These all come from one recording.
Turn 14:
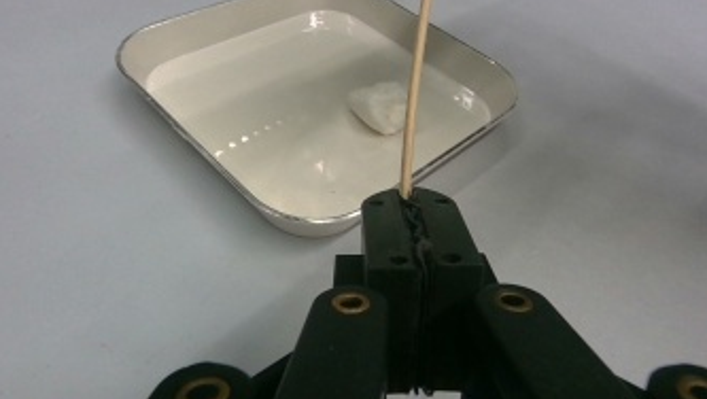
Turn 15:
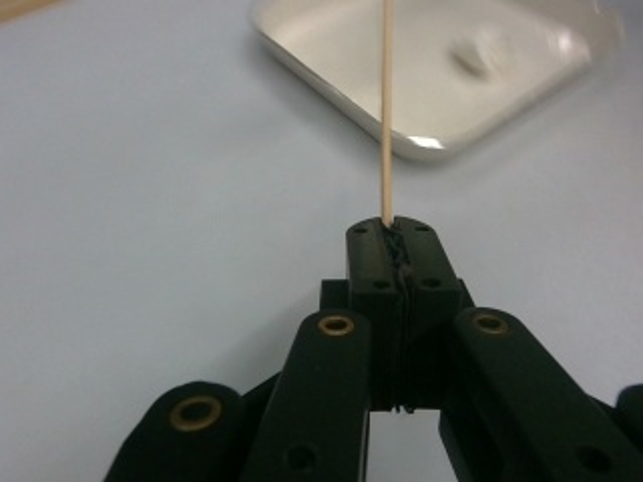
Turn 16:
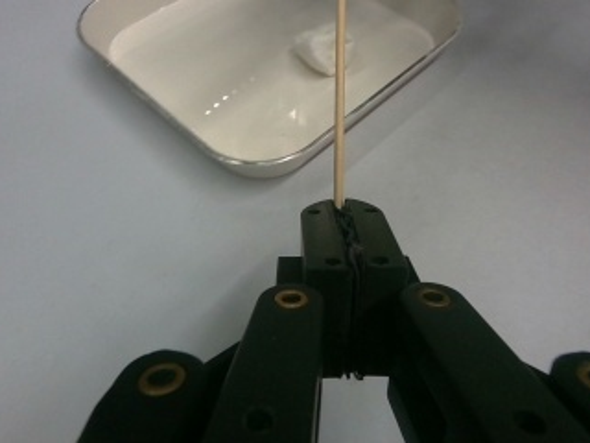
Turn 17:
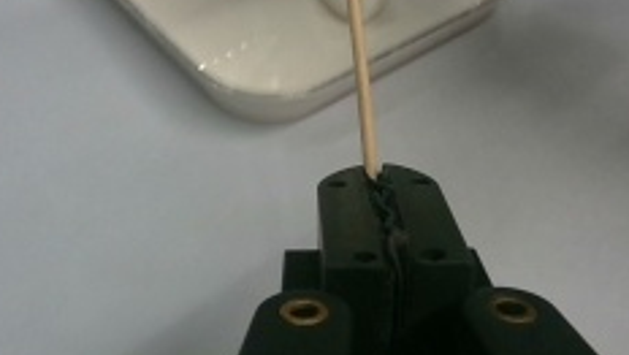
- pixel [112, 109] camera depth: 20 cm
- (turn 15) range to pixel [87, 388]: 15 cm
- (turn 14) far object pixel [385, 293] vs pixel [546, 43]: pixel [546, 43]
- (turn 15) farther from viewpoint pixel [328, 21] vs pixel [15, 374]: pixel [328, 21]
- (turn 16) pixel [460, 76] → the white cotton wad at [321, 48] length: 7 cm
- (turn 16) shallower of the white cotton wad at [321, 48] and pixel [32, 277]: pixel [32, 277]
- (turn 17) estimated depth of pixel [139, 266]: 17 cm
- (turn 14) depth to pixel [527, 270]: 18 cm
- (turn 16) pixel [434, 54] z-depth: 19 cm
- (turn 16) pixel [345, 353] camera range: 8 cm
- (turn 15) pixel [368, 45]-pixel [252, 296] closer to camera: pixel [252, 296]
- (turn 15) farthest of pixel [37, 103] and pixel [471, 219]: pixel [37, 103]
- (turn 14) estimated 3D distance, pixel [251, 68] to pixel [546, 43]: 18 cm
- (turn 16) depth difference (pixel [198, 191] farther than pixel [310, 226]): 7 cm
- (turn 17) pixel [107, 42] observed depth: 22 cm
